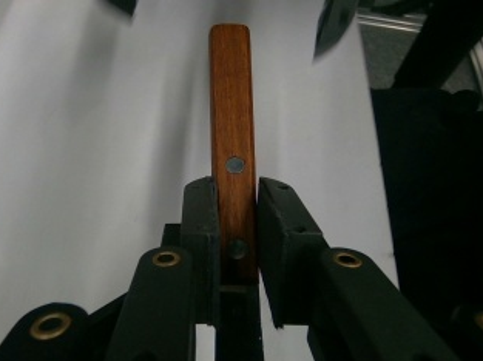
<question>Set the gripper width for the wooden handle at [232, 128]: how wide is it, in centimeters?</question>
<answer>Probably around 1.2 centimeters.</answer>
